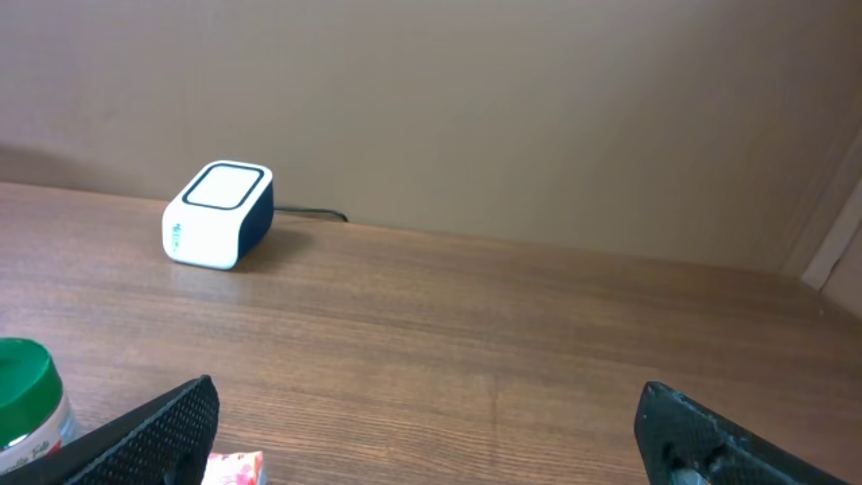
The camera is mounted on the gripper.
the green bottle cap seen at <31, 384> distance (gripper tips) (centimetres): 23.0
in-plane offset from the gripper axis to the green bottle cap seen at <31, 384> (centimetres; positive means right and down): [-19.5, 8.1]
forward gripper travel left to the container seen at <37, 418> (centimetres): 8.6
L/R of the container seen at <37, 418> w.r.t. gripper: left
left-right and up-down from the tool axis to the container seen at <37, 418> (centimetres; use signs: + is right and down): [-19.4, 9.8]
